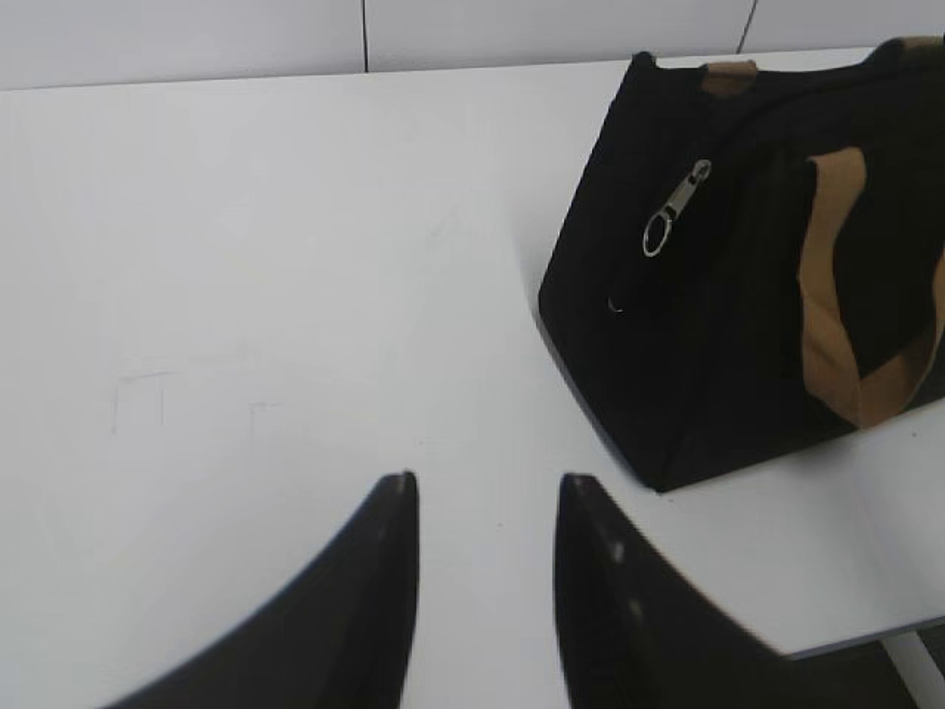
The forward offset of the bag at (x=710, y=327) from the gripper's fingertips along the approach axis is 20.4 centimeters.
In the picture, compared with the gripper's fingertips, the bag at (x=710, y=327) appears higher.
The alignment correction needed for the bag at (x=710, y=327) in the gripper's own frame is 10.1 centimeters right and 3.8 centimeters down.
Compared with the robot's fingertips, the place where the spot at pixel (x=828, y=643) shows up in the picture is lower.
